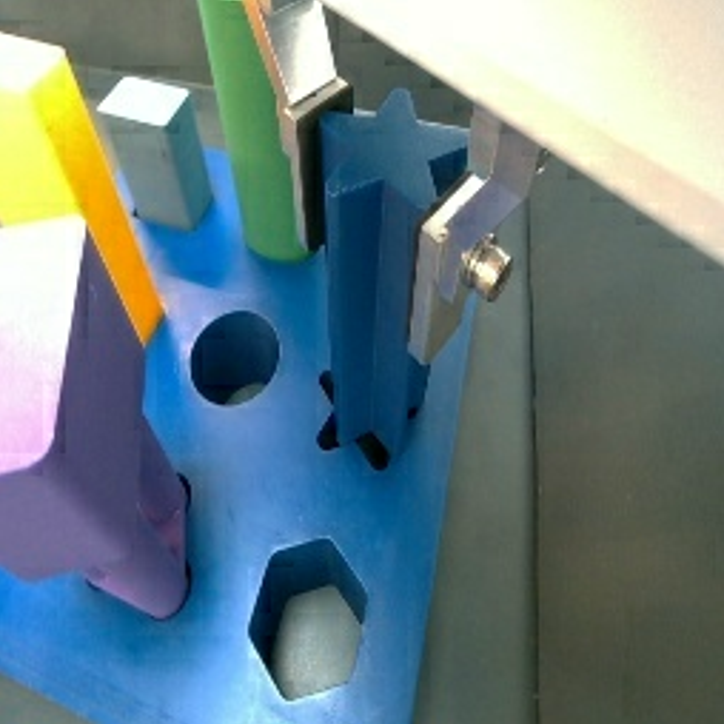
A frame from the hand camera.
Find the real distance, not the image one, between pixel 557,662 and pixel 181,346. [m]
~0.200 m

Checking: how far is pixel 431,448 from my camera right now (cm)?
19.3 cm, roughly.

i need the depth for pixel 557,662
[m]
Close to 0.187 m.

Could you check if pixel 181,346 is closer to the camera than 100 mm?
No.

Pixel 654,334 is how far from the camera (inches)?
Pixel 654,334 sits about 8.4 in away.

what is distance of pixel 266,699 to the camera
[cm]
15.0 cm from the camera.

